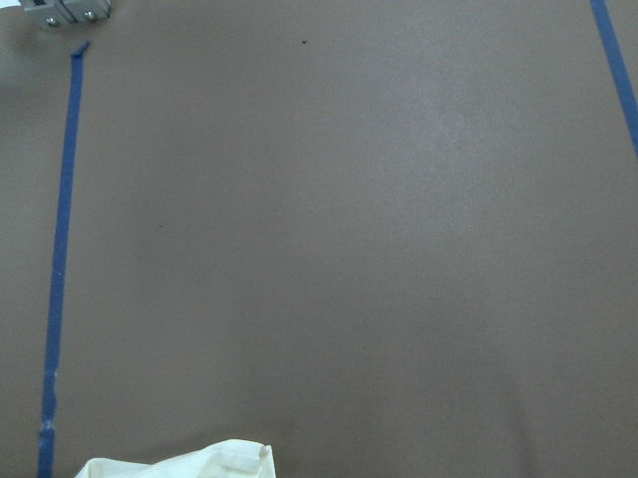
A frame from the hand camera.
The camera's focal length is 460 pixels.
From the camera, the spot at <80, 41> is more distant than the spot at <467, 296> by 97 mm.
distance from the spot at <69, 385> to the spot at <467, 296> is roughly 262 mm
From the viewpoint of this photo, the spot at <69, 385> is 299 mm away.
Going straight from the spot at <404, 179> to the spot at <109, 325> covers 221 mm.
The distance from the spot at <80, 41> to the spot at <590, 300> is 428 mm.
